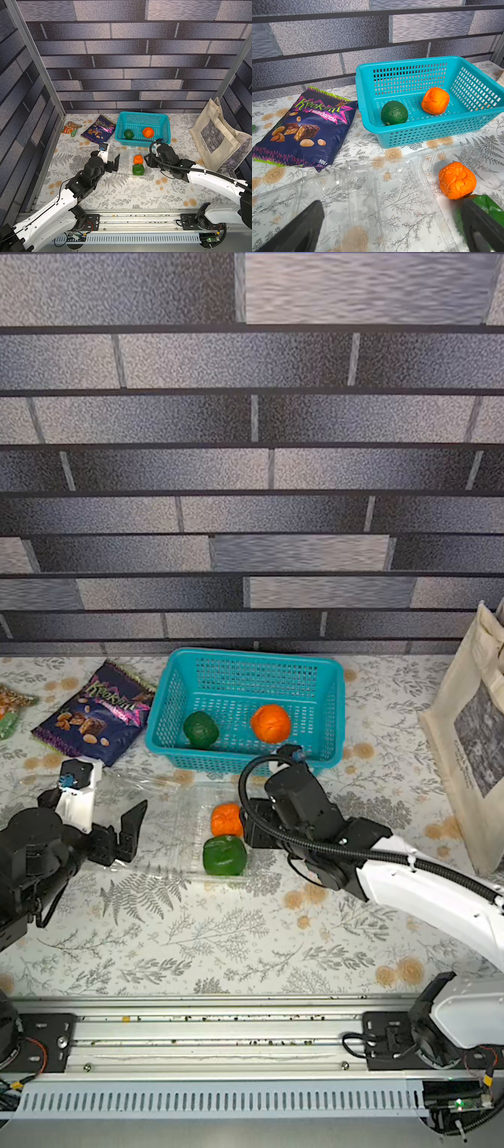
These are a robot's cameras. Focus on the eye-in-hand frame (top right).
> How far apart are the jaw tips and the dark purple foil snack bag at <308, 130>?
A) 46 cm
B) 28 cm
B
